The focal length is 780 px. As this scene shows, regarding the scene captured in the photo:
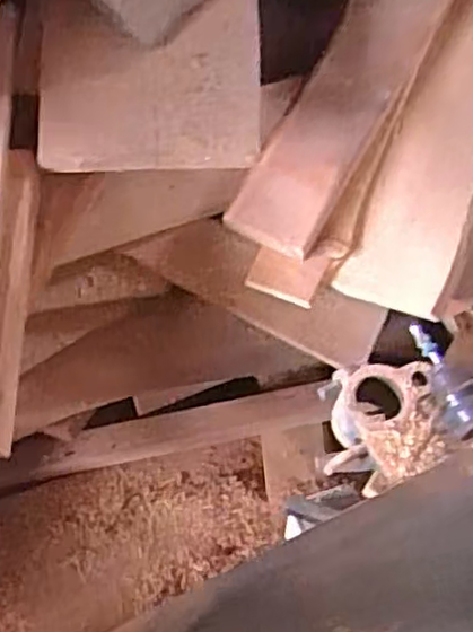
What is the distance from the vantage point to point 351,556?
607mm

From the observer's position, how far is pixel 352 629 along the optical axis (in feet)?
1.887

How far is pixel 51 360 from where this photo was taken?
3.630 feet

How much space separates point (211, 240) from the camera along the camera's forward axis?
3.661ft

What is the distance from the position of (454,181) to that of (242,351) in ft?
1.288

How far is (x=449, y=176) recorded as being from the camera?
1167 millimetres

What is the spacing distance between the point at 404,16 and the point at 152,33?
0.414 metres

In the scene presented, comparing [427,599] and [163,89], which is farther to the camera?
[163,89]

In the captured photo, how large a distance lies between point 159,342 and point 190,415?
0.162 m

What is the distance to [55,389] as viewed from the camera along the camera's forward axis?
3.721 ft

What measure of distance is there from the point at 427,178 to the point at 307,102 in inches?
8.00

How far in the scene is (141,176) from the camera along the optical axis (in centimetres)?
110.8

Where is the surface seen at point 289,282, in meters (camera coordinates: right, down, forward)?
(0.073, -0.045, 1.108)

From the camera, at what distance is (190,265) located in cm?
111.4

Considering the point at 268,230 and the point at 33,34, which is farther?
the point at 268,230

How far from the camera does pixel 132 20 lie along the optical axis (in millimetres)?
991

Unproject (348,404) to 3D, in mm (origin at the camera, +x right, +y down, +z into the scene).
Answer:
(127, 102, 889)

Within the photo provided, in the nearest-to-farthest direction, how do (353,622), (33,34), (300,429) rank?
(353,622) → (33,34) → (300,429)

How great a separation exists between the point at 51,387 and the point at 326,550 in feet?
2.081

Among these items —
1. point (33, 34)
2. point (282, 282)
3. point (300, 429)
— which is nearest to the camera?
point (33, 34)

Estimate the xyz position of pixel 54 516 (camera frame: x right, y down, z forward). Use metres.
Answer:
(-0.295, 0.324, 1.218)

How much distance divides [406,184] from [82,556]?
0.751 m
